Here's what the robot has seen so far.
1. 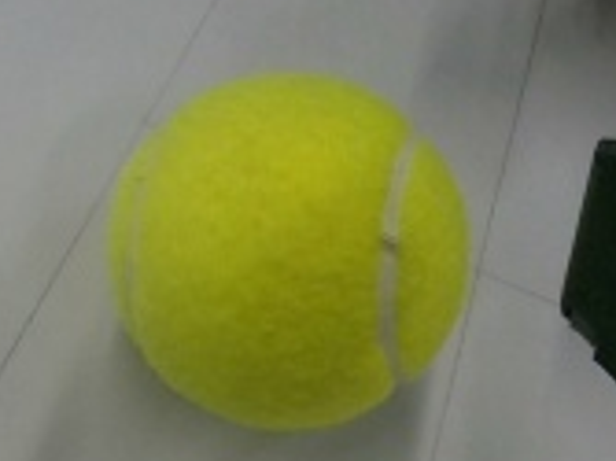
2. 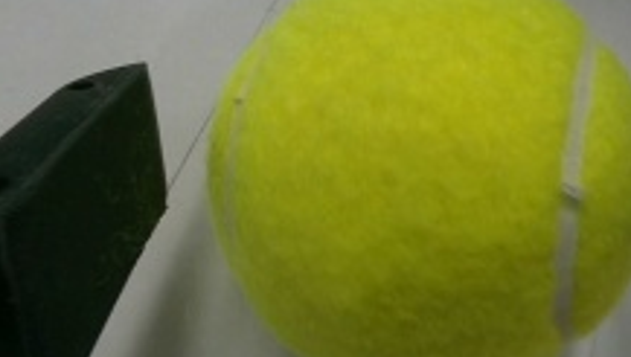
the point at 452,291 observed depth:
7.0cm
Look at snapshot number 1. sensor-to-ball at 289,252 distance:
12.3cm
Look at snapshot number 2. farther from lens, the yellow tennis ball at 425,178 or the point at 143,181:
the point at 143,181
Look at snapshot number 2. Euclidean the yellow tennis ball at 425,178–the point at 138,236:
4.7cm
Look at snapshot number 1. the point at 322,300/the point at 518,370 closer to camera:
the point at 322,300
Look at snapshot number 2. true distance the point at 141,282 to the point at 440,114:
7.6cm
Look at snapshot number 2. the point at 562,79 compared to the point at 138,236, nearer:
the point at 562,79
